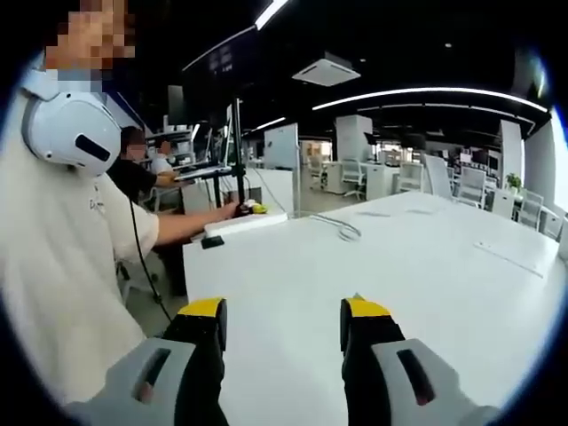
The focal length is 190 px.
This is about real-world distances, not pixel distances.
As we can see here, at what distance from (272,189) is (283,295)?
181.4 cm

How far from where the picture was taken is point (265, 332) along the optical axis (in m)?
0.179

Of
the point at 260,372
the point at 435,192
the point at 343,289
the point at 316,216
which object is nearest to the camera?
the point at 260,372

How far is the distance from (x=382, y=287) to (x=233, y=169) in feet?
2.825

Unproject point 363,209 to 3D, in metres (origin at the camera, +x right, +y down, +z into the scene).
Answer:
(0.274, -0.020, 0.601)

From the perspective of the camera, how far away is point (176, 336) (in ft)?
0.213

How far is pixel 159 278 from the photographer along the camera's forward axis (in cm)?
147.8

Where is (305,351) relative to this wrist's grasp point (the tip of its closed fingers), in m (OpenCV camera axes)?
(0.011, 0.082, 0.023)

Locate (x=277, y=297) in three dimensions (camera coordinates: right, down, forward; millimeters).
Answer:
(-8, 111, 236)

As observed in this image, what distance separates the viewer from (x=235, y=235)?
1.444ft

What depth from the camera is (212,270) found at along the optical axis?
0.298m

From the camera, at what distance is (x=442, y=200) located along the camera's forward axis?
0.731 meters

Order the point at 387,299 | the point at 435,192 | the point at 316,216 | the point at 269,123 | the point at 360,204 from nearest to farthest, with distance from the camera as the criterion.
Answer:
the point at 387,299, the point at 316,216, the point at 360,204, the point at 435,192, the point at 269,123

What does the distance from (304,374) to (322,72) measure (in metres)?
3.585

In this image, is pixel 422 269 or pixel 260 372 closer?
pixel 260 372

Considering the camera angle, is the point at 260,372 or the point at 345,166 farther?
the point at 345,166

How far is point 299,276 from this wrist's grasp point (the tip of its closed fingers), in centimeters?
15.9

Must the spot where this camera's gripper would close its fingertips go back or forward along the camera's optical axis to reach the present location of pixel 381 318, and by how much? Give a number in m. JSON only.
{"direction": "back", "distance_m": 0.047}

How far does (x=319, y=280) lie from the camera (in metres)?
0.269

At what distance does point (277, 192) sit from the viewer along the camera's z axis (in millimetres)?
2047

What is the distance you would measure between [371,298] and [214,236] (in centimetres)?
36.1

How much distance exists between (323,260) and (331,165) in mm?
4220

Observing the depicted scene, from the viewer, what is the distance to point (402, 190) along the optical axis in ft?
9.819

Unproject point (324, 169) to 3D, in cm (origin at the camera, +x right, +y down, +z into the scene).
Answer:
(104.8, -119.8, 462.5)

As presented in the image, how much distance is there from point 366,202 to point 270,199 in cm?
143.0

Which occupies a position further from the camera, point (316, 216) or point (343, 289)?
point (316, 216)

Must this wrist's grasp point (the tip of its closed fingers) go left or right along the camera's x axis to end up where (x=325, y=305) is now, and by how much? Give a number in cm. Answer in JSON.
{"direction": "right", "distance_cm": 4.2}
